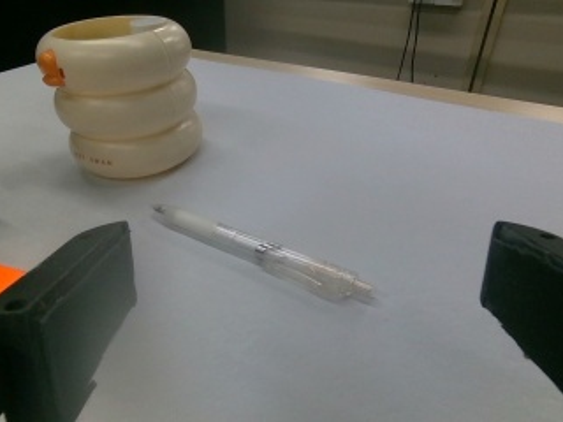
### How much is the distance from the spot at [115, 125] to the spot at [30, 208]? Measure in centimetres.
8.4 centimetres or so.

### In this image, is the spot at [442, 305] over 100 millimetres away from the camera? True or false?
true

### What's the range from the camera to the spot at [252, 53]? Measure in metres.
It's about 1.683 metres away.

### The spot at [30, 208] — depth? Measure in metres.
It's about 0.258 metres away.

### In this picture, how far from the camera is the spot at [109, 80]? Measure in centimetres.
The depth is 23.2 centimetres.

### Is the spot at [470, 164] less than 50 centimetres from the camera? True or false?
true

